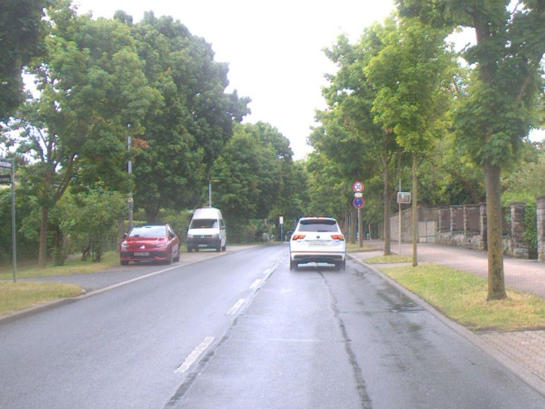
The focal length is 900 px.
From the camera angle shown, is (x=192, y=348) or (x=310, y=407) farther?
(x=192, y=348)

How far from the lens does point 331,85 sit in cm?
3632

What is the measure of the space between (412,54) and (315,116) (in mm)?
38124

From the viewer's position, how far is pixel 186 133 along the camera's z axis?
45.8 m

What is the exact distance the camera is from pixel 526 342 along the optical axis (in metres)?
10.4

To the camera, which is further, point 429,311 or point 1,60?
point 1,60

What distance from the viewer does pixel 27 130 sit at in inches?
1208

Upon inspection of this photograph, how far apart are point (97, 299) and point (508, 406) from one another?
1138 cm

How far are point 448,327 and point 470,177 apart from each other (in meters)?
43.7

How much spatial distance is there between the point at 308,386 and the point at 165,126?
39.9 m

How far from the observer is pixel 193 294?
1821cm

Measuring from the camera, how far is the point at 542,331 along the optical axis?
1123 cm

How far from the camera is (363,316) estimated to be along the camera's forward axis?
1352cm

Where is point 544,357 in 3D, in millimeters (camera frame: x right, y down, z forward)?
(2837, 1525, 9214)

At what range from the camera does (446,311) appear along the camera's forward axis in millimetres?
14135

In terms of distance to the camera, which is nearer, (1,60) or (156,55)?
(1,60)

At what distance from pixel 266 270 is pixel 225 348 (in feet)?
51.9

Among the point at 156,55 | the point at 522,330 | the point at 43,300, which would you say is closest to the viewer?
the point at 522,330

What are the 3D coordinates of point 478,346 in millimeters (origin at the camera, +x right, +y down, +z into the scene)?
(2380, 1564, 10259)

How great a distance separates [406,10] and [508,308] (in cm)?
568

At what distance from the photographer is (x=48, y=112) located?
3147 centimetres

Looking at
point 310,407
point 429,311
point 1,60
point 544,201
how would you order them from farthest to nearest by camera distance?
1. point 544,201
2. point 1,60
3. point 429,311
4. point 310,407

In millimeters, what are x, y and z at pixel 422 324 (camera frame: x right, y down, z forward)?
(2137, 1627, 12743)
